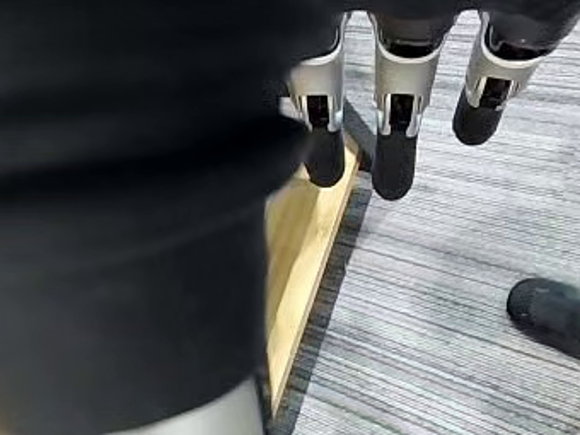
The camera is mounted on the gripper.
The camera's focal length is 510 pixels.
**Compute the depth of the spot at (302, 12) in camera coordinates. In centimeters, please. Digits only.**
6.2

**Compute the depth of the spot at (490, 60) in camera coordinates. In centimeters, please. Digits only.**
13.1

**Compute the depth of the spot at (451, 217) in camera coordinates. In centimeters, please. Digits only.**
58.2

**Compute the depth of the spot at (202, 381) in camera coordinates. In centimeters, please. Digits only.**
7.3

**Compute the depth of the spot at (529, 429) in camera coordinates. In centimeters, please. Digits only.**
48.6

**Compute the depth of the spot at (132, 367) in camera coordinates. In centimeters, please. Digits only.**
6.8

